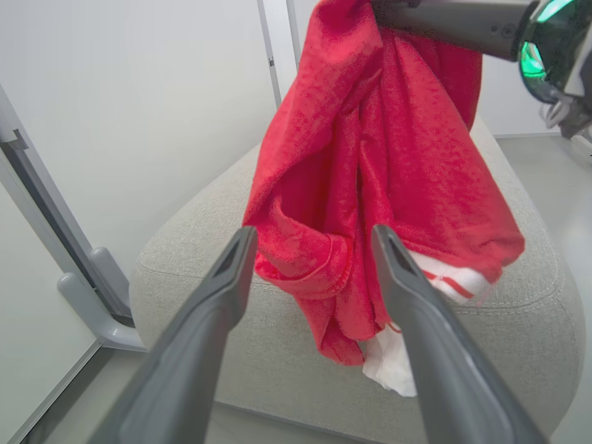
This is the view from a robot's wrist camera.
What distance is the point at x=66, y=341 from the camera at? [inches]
about 24.0 inches
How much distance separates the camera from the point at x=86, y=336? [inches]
about 25.6 inches
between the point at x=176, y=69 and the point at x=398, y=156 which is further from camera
the point at x=176, y=69
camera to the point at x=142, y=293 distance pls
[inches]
about 16.3 inches
